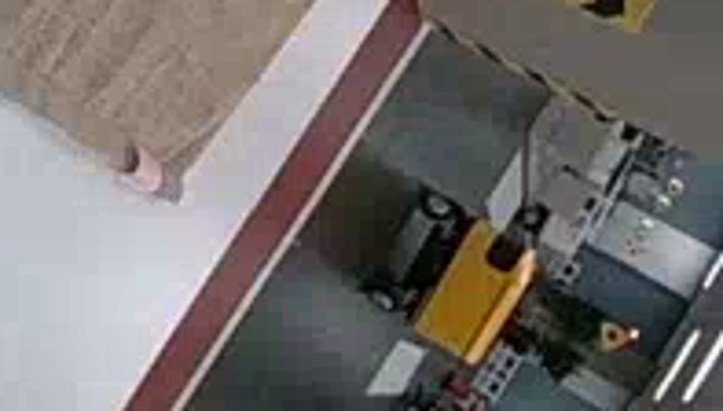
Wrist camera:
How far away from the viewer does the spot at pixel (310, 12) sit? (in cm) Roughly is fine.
approximately 53 centimetres
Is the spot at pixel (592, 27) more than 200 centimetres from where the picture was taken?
yes
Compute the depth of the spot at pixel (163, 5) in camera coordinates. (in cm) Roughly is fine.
approximately 37 centimetres
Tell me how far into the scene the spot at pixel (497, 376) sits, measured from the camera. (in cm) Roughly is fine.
approximately 1275 centimetres
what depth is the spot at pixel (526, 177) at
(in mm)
approximately 8107 millimetres
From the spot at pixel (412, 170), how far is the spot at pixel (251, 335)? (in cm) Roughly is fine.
approximately 139 centimetres
